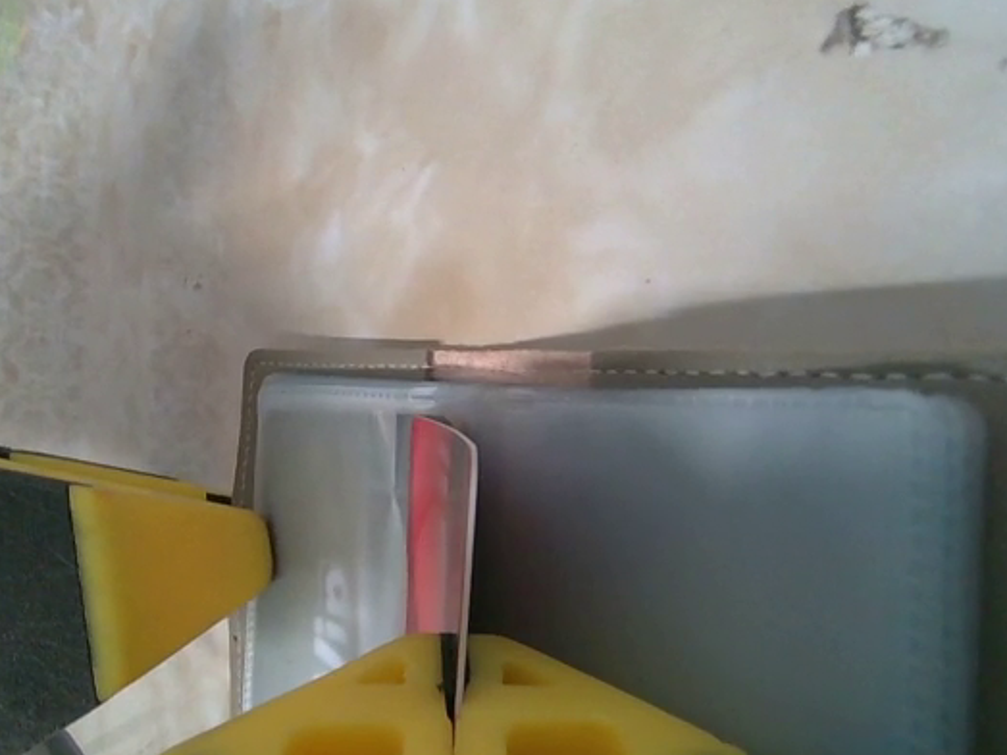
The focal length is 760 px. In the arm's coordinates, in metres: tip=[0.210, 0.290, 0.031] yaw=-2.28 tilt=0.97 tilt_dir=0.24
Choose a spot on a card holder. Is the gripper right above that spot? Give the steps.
Card holder: at (722, 557)
Where the gripper would land: (560, 649)
Offset right in the image ≈ 0.025 m
Offset up in the image ≈ 0.016 m
Image right, in the arm's axes = (cos(yaw), sin(yaw)) = (cos(-2.28), sin(-2.28)) = (-0.651, -0.759)
Image up, in the arm's axes = (-sin(yaw), cos(yaw)) = (0.759, -0.651)
Move = offset right × image right + offset up × image up = 0.025 × (-0.651, -0.759) + 0.016 × (0.759, -0.651) = (-0.004, -0.029) m
New position = tip + move = (0.210, 0.290) + (-0.004, -0.029) = (0.206, 0.261) m
Length of the move = √((-0.004)² + (-0.029)²) = 0.029 m
Lined up (within 0.02 m)? 0.029 ≥ 0.02, so no
